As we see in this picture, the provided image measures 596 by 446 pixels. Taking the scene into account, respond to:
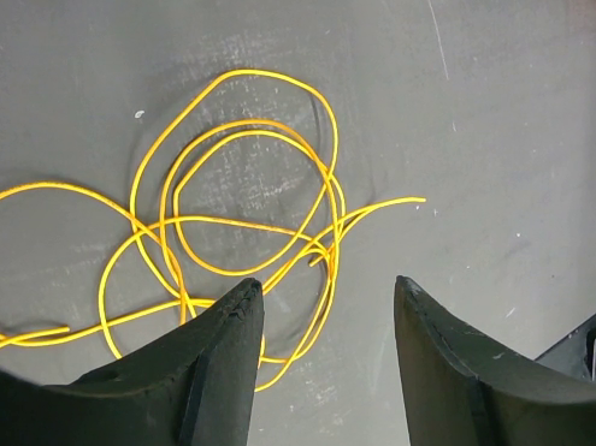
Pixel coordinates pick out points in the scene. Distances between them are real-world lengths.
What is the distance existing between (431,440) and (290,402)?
197 mm

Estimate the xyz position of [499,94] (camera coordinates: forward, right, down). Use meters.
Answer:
(0.297, 0.130, -0.083)

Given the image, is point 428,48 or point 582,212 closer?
point 428,48

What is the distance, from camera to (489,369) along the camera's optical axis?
75 millimetres

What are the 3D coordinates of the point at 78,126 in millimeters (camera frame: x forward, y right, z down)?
(186, -85, -37)

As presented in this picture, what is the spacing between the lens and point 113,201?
199 mm

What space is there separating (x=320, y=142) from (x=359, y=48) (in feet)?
0.169

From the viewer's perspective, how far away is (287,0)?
214mm

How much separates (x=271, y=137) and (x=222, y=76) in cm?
3.8

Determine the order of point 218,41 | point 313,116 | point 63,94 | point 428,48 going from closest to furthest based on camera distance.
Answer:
point 63,94, point 218,41, point 313,116, point 428,48

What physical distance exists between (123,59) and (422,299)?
0.148 meters

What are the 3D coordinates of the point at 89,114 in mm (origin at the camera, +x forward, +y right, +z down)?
(187, -81, -42)

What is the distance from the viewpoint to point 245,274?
24.0 centimetres

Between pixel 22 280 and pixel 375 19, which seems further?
pixel 375 19

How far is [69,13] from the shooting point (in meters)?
0.176

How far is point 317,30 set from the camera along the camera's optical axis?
8.86 inches

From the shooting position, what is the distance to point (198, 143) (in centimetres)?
21.0

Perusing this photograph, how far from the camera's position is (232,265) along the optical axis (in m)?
0.234

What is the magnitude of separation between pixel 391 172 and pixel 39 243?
7.05 inches

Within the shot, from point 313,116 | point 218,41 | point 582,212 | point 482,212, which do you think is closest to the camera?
point 218,41

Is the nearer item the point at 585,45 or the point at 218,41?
the point at 218,41

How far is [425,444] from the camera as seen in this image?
0.317 ft

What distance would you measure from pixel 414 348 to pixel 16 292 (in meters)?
0.161
